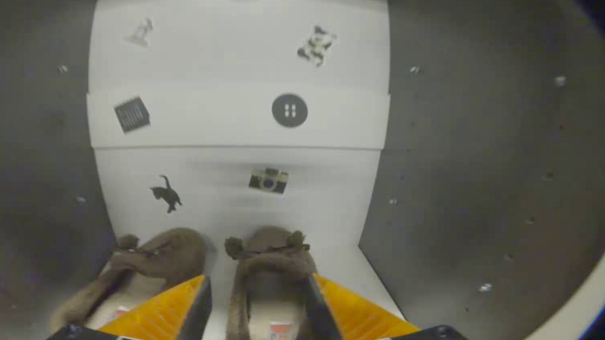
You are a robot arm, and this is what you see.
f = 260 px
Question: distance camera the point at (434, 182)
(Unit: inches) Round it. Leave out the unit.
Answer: 9

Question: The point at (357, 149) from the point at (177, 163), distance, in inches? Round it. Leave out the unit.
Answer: 9

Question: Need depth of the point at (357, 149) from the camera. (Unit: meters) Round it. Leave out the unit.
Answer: 0.33

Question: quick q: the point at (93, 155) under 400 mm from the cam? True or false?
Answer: True.

